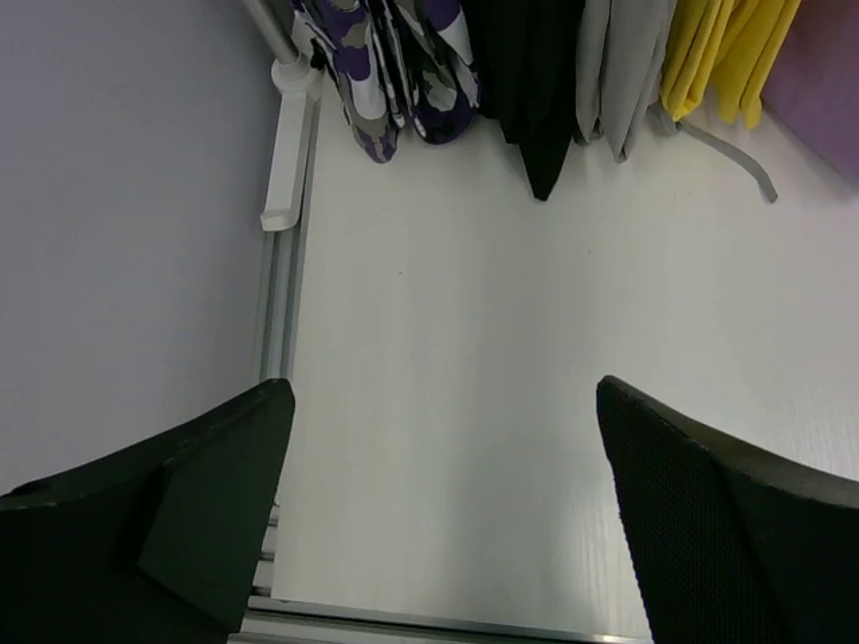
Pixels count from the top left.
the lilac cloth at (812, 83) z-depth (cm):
38.7
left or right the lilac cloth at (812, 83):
right
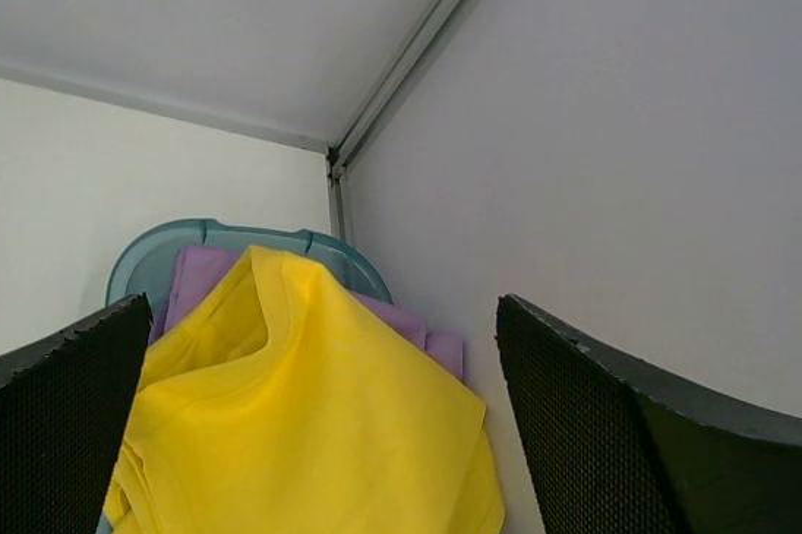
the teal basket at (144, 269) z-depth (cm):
46.0
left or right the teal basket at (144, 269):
left
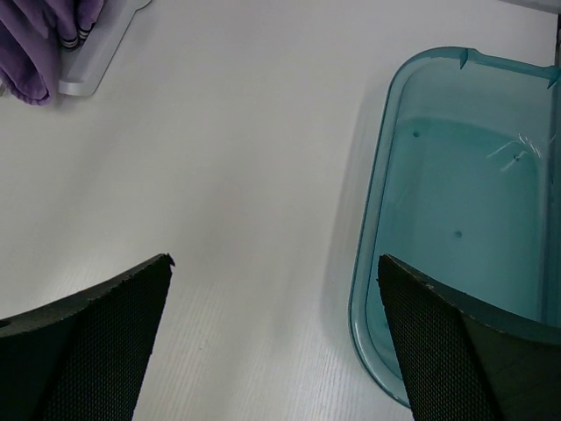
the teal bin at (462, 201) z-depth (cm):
40.8
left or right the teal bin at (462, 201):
right
